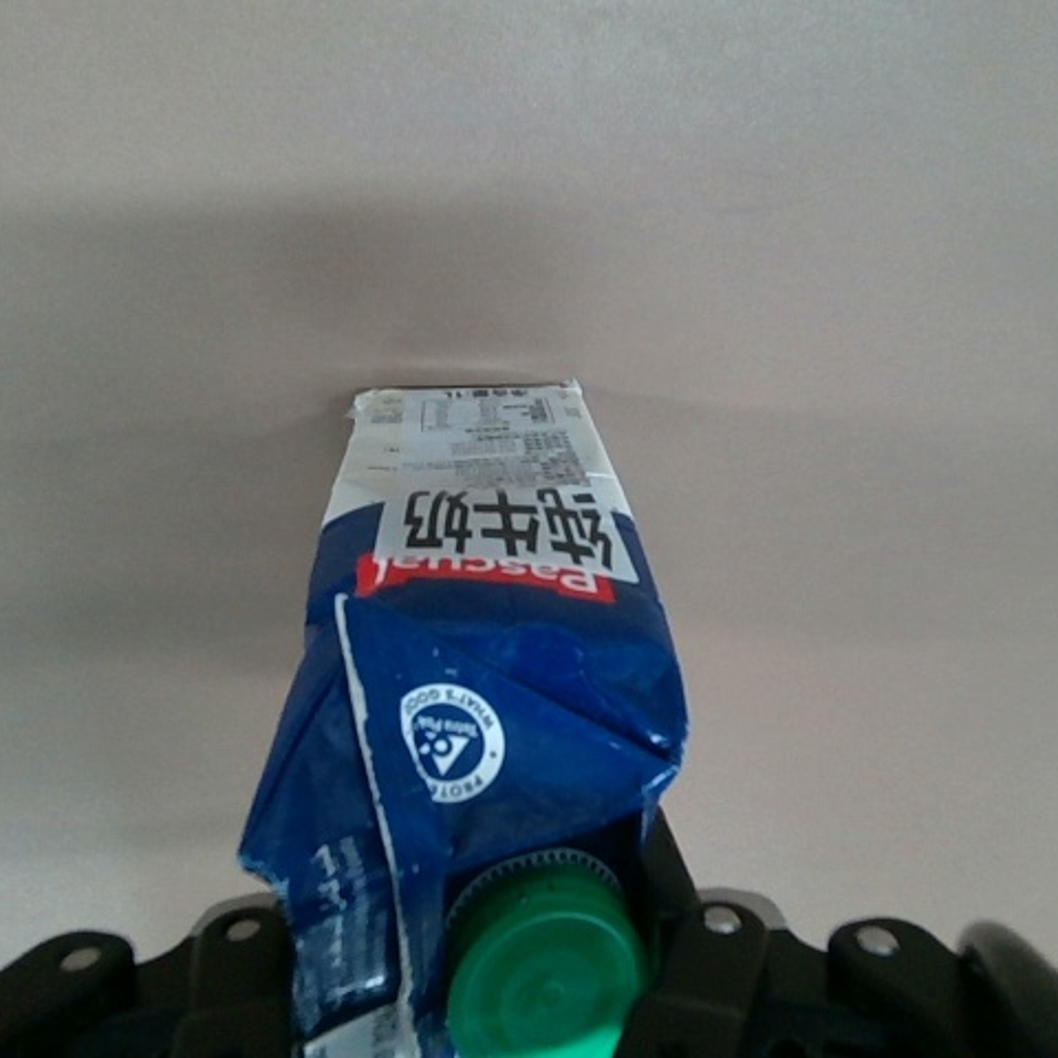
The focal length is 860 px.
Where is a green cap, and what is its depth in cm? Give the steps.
Location: (543, 948)
Opposite edges: (450, 959), (644, 959)
Size in pixels = 644 - 450 = 194 px
Real size ≈ 2.7 cm
Distance from the camera = focal length × real size / size in pixels = 860 × 2.7 / 194 = 12.0 cm
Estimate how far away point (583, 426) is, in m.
0.256
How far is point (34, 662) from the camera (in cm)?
32.2
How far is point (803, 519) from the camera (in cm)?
31.8
